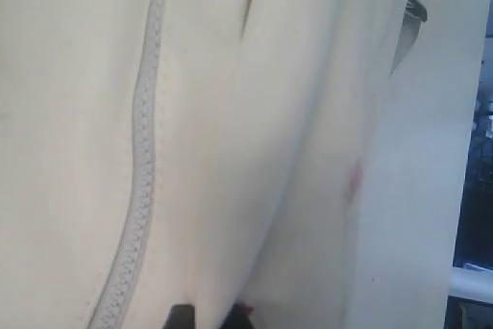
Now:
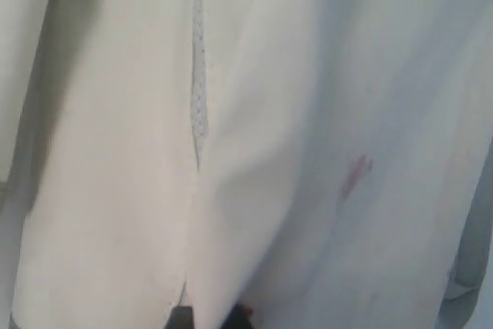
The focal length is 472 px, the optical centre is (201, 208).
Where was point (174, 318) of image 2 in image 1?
on the gripper
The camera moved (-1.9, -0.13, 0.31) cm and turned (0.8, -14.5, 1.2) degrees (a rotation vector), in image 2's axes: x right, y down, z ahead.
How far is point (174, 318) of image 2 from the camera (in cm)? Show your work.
Match in image 1: it moves with the camera, so can't triangulate
Depth by eye ≈ 10.5 cm
